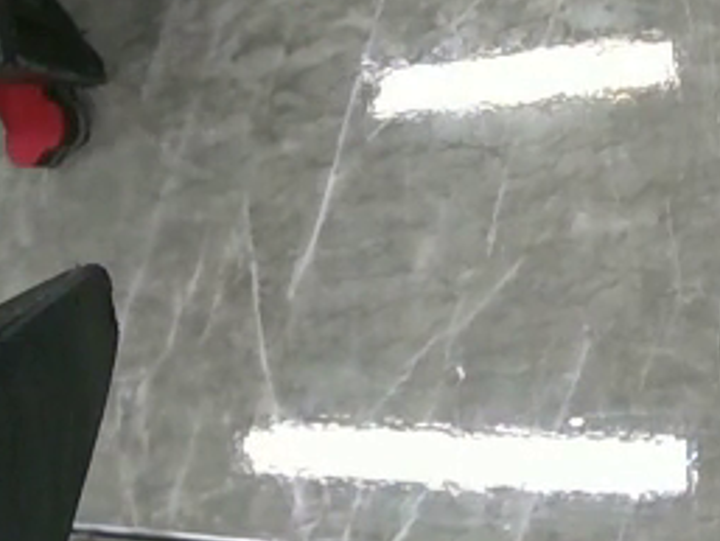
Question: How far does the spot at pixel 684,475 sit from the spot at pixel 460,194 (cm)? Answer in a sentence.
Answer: The direct distance between the spot at pixel 460,194 and the spot at pixel 684,475 works out to 13.5 centimetres.

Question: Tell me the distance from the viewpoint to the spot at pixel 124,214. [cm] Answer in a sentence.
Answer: The spot at pixel 124,214 is at a depth of 52.0 centimetres.

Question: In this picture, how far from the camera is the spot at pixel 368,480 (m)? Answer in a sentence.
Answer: The spot at pixel 368,480 appears at a camera distance of 0.463 metres.

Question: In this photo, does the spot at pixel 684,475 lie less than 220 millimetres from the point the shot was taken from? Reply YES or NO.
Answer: NO

